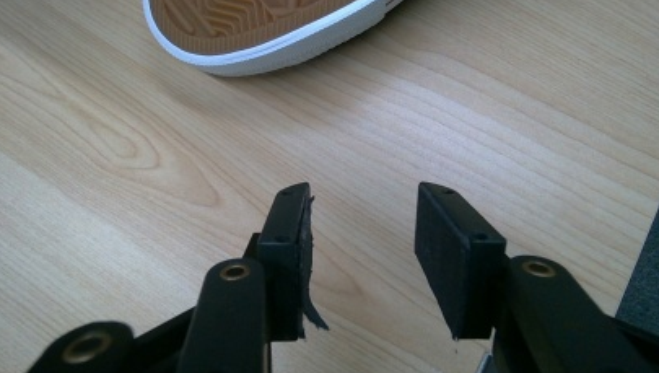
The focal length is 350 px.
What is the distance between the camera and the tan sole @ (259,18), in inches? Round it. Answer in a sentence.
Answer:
The tan sole @ (259,18) lies at roughly 6 inches from the camera.
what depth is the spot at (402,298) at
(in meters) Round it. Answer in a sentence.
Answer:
Looking through the camera, the spot at (402,298) is about 0.16 meters away.
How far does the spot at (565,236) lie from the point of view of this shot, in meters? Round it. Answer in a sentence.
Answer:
The camera sees the spot at (565,236) at a depth of 0.16 meters.
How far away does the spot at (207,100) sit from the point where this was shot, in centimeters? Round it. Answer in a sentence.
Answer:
The camera sees the spot at (207,100) at a depth of 18 centimeters.
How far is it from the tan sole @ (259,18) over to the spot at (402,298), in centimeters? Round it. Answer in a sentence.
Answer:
Measured in 3D, the distance from the tan sole @ (259,18) to the spot at (402,298) is 14 centimeters.
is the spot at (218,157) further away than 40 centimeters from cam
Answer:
nope
